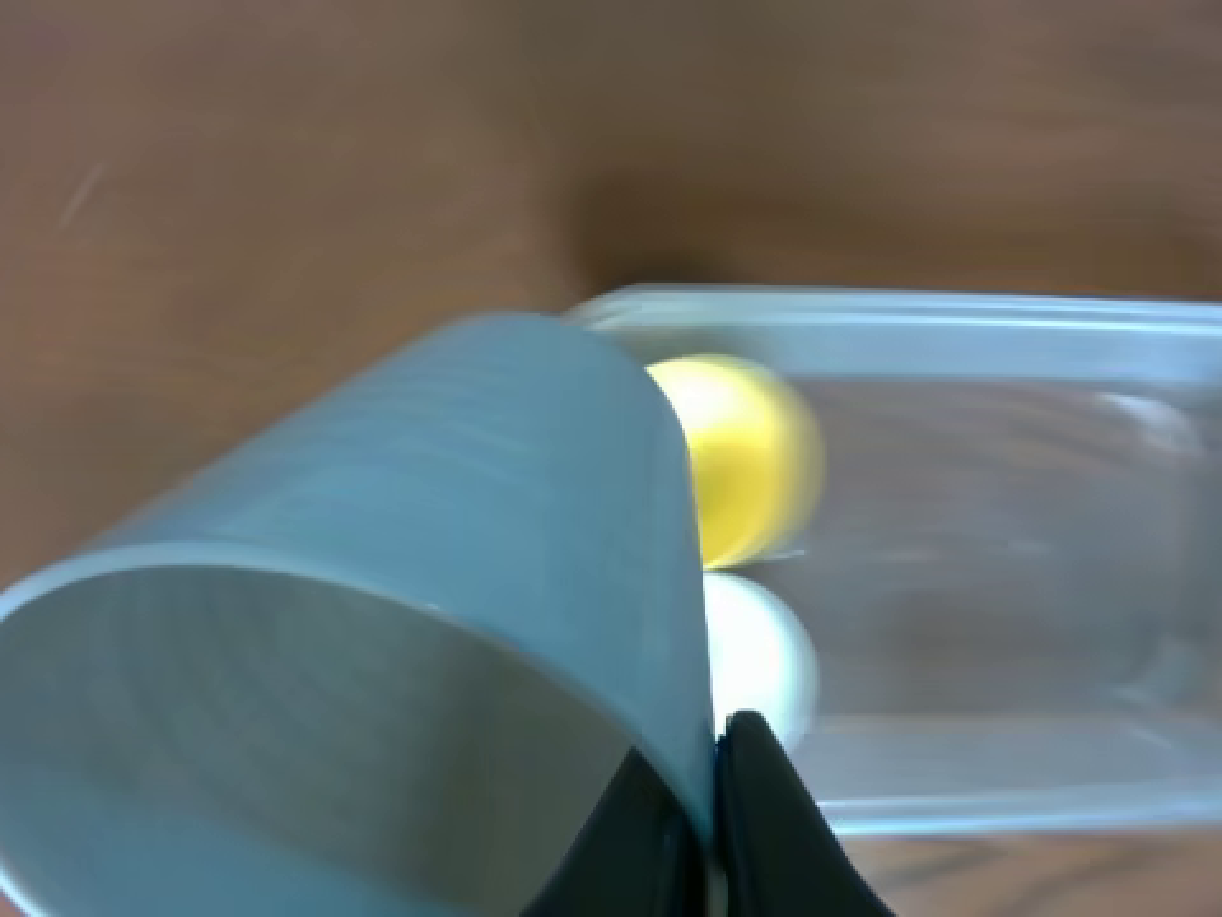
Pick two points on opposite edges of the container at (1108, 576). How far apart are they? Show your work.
Actual size: about 25.1 cm
Edge pixels: (1011, 299), (1011, 829)
Size in the image = 829 - 299 = 530 px
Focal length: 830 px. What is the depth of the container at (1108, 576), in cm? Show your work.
Distance = focal length * actual size / size in the image = 830 * 25.1 / 530 = 39.3 cm
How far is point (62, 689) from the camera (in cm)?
8.6
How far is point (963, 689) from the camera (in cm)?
38.8
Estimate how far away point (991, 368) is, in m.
0.40
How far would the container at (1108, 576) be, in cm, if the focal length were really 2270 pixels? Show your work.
Distance = focal length * actual size / size in the image = 2270 * 25.1 / 530 = 107.5 cm
